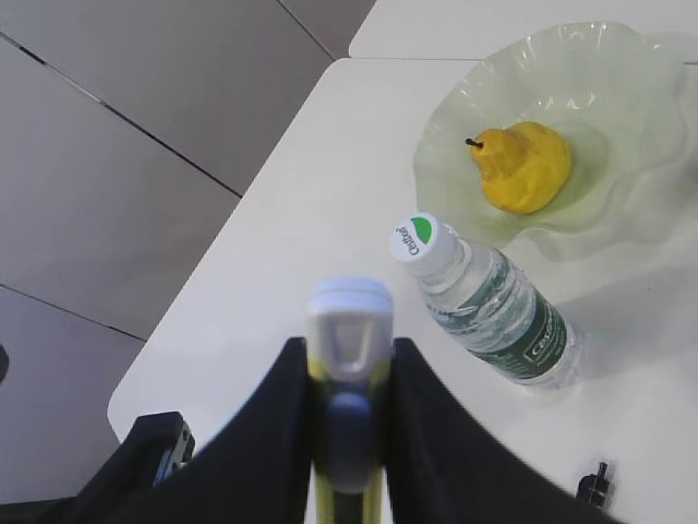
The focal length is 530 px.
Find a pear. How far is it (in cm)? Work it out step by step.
Pixel: (524, 165)
Edges: (482, 177), (572, 158)
Span in the image = sqrt((572 - 482)**2 + (177 - 158)**2) = 92 px
Real span ~ 7.2 cm
Depth = focal length * real span / span in the image = 530 * 7.2 / 92 = 41.5 cm
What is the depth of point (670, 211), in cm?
39.0
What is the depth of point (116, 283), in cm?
116.1
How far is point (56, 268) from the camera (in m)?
1.08
